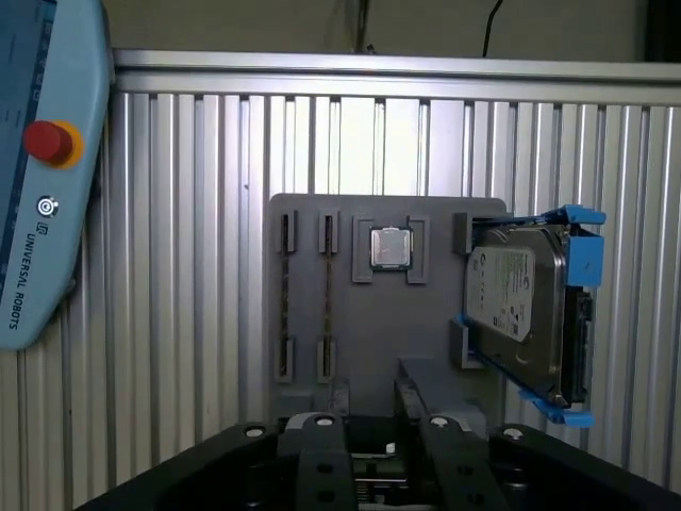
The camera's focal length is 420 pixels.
How far does the camera sit from the teach pendant at x=37, y=159?
~12.1 inches
At what distance from the camera does the hard drive at x=521, y=303 appear?
~10.3 inches
Estimate the distance between the camera and the CPU at x=389, y=247.
~14.0 inches
What's the distance to the spot at pixel x=383, y=316 from the camera position?
~14.6 inches
hey which is further back, the spot at pixel x=27, y=325 or the spot at pixel x=555, y=225
The spot at pixel x=27, y=325
